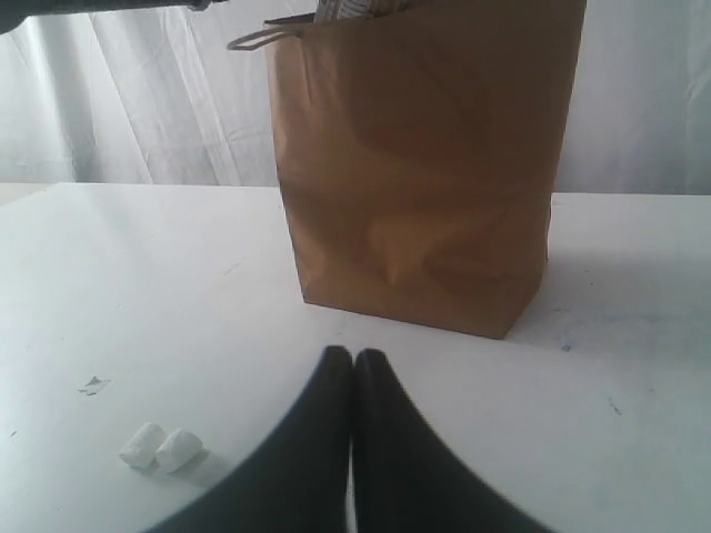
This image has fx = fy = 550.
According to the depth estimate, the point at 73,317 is sixty-five centimetres from the camera.
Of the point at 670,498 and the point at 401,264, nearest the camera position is the point at 670,498.
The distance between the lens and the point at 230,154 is one hundred fourteen centimetres.
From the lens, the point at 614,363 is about forty-two centimetres away.
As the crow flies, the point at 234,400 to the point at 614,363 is thirty centimetres.
